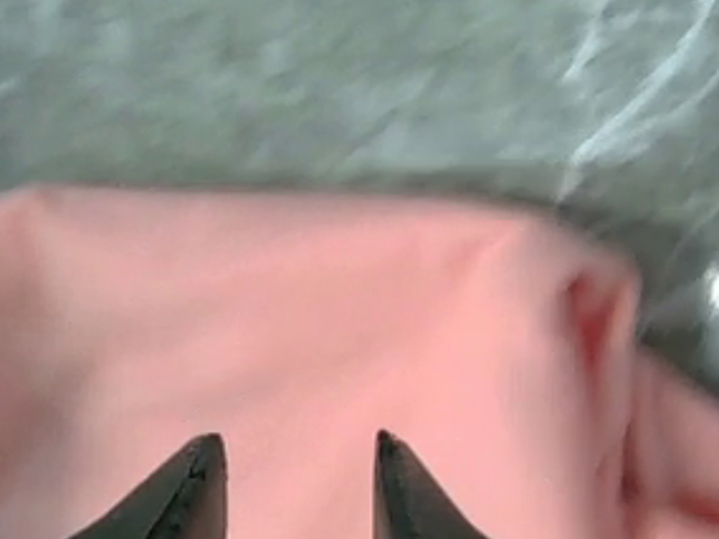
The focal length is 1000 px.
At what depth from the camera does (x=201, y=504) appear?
11.8 cm

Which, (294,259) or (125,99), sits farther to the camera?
(125,99)

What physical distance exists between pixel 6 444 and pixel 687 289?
21.5 cm

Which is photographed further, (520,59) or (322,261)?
(322,261)

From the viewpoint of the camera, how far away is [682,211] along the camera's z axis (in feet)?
0.60

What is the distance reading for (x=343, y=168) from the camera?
0.745 feet

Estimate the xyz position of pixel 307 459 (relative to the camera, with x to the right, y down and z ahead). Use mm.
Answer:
(-13, 46, 239)

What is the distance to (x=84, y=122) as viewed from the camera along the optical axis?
27.9cm

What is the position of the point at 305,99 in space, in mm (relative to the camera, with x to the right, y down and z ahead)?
(-13, -38, 228)

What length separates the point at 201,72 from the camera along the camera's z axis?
246 mm

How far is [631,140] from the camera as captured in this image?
184mm

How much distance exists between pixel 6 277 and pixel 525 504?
166 millimetres

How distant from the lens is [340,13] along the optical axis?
216 millimetres

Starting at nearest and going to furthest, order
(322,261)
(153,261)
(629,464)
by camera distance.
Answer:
(629,464) < (322,261) < (153,261)

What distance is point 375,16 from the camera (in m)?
0.21

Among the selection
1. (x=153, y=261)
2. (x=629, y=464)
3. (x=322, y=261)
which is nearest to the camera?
(x=629, y=464)

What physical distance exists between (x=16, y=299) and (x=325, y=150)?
0.11 m

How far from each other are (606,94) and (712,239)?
32 millimetres

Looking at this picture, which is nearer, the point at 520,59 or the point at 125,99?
the point at 520,59

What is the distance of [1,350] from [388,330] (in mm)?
138

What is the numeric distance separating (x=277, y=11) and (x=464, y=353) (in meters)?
0.09

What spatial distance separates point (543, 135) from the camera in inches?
7.66

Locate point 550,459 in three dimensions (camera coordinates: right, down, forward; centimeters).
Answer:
(3.6, 3.6, 18.9)
